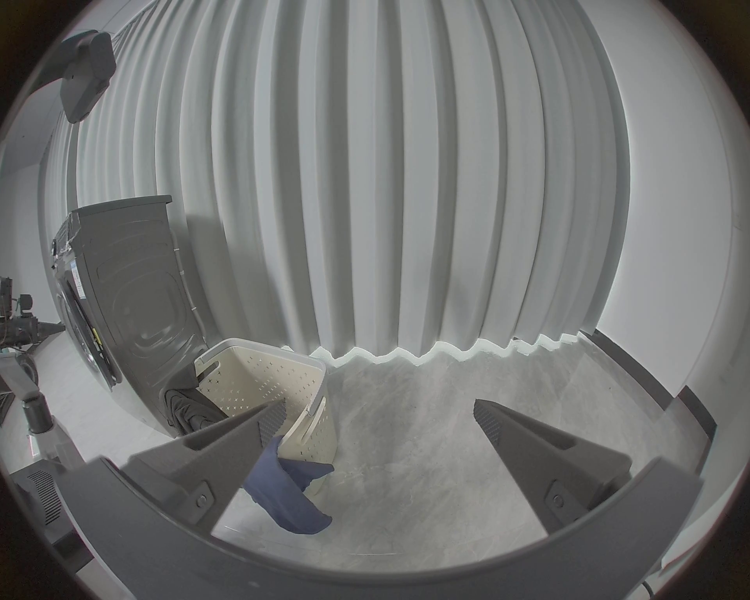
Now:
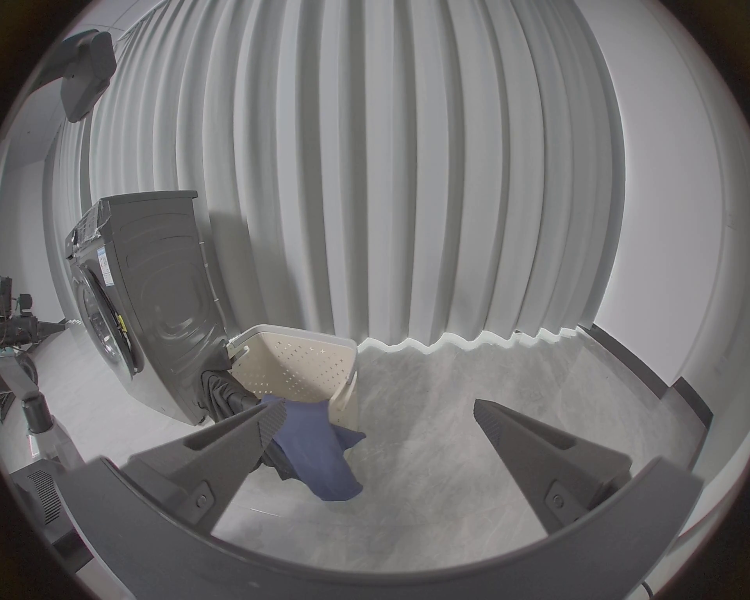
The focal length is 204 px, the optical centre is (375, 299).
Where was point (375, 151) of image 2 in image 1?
[357, 146]
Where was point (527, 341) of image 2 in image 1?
[526, 349]
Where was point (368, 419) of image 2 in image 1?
[349, 438]
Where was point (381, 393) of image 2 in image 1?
[364, 409]
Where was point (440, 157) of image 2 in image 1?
[428, 150]
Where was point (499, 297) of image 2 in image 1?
[496, 303]
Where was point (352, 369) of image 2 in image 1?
[319, 395]
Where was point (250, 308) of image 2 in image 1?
[231, 314]
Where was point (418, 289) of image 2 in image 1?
[407, 296]
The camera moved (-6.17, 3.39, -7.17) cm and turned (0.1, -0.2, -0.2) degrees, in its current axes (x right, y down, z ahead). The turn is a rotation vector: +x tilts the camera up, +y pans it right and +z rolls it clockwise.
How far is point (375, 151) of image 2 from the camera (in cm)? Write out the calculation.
In image 1: (357, 146)
Lens distortion: too large to triangulate
Estimated depth: about 69.1 cm
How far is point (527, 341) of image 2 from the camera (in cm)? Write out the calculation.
In image 1: (526, 349)
Lens distortion: too large to triangulate
Estimated depth: about 102.4 cm
